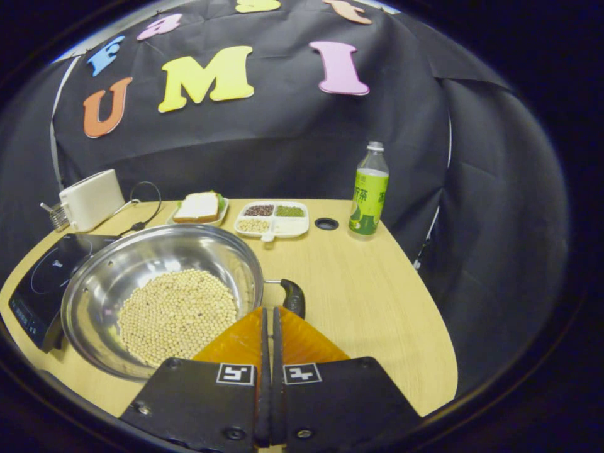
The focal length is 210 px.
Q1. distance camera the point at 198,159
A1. The depth is 60.2 cm.

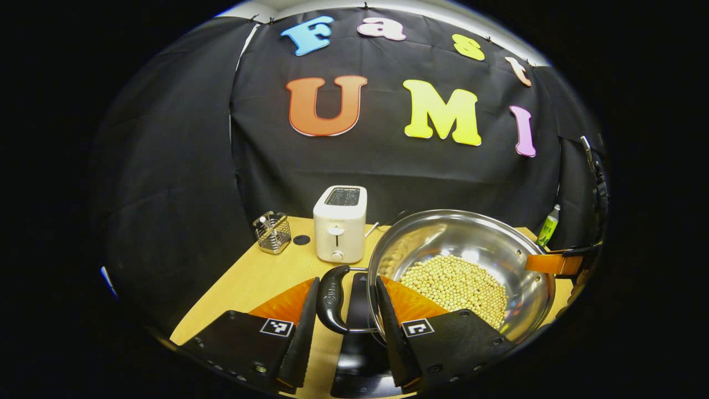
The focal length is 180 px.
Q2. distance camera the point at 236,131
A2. The depth is 56.9 cm.

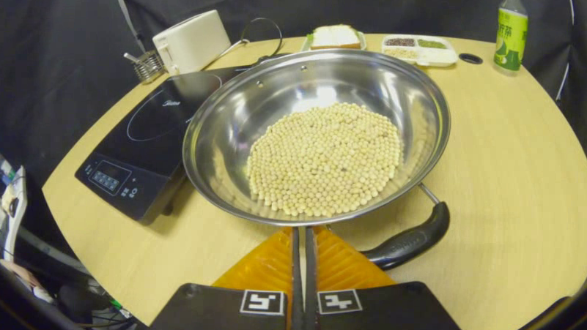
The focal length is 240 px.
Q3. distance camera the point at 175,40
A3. The depth is 45.9 cm.

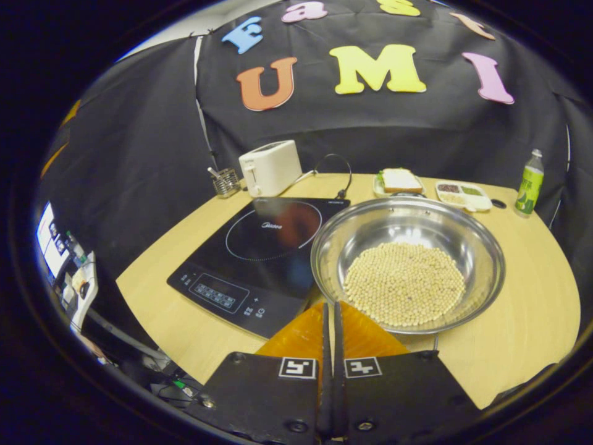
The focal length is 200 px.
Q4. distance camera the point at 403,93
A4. The depth is 51.2 cm.

